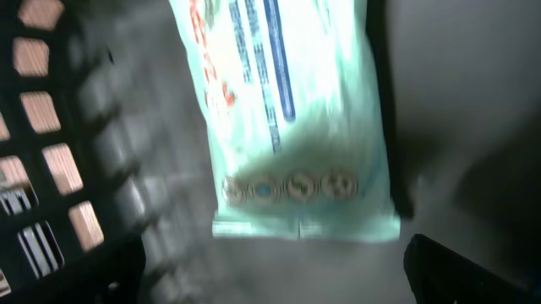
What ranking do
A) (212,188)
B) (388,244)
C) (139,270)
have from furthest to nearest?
(212,188)
(388,244)
(139,270)

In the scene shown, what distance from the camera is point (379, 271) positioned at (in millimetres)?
134

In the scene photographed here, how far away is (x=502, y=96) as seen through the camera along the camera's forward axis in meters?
0.10

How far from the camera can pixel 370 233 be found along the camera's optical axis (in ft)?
0.39

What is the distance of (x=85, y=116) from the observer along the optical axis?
16.1 cm

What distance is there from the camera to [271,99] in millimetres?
108

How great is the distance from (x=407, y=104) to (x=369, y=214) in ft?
0.16

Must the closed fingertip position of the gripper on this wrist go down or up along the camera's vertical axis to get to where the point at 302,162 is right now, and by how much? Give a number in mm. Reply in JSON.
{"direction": "up", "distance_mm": 30}

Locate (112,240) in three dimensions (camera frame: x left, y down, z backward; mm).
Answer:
(101, 55, -171)

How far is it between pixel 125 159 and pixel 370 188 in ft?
0.46

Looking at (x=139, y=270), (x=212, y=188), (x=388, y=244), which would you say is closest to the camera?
(x=139, y=270)

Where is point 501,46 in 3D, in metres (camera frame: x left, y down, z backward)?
(-0.080, -0.037, -0.095)

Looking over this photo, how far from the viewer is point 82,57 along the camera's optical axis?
0.15 m

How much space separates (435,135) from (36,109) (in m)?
0.19

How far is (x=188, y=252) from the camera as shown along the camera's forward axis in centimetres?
17.3

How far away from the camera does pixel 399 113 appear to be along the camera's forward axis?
0.11 meters

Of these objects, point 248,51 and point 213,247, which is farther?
point 213,247

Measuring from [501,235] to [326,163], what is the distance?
0.08 metres

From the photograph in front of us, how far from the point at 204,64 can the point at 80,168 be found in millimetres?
107

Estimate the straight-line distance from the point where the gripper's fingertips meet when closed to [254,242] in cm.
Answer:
6.4

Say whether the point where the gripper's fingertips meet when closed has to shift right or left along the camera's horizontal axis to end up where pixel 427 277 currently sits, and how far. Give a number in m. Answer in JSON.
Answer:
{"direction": "right", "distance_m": 0.048}

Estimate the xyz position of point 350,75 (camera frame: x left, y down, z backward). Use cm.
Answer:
(-2.9, -2.8, -10.1)

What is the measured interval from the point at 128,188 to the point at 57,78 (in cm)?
7.3

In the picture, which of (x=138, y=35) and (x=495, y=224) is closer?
(x=495, y=224)

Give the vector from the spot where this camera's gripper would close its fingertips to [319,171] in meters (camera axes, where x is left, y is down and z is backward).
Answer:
(-0.020, -0.026, -0.015)

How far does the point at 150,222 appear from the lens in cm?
17.5
